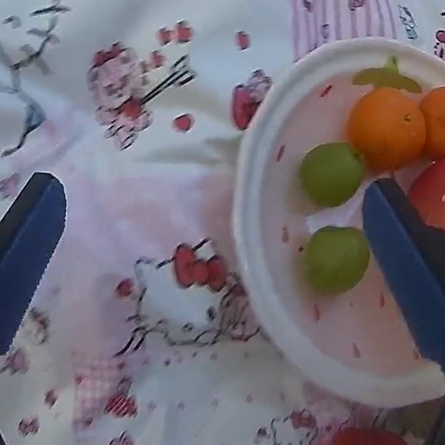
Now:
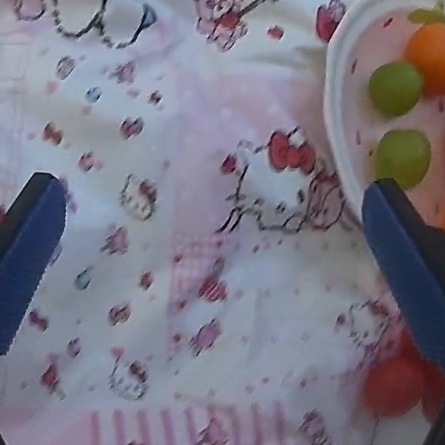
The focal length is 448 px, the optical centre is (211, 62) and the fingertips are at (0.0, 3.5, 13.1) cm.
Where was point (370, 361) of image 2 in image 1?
out of view
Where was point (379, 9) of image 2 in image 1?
[315, 76]
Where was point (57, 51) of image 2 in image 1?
out of view
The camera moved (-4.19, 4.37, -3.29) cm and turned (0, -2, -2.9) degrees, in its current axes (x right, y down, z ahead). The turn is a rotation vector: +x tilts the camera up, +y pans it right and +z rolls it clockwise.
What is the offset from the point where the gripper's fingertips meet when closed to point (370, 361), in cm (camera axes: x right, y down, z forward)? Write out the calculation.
Match in image 1: out of view, so can't triangulate
Depth ≈ 16.7 cm
Right of the camera ≈ 7.5 cm
Down from the camera ≈ 14.0 cm
From the fingertips = (right, down, depth) - fingertips = (7.5, 14.0, 16.7) - (0.0, 3.5, 13.1) = (7.5, 10.5, 3.6) cm
Between the fingers? no
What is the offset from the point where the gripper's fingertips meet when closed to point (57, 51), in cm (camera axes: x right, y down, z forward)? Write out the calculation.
Match in image 1: out of view, so can't triangulate
Depth ≈ 19.8 cm
Right of the camera ≈ -7.1 cm
Down from the camera ≈ -0.5 cm
From the fingertips = (right, down, depth) - fingertips = (-7.1, -0.5, 19.8) - (0.0, 3.5, 13.1) = (-7.1, -4.0, 6.7) cm
Between the fingers? no
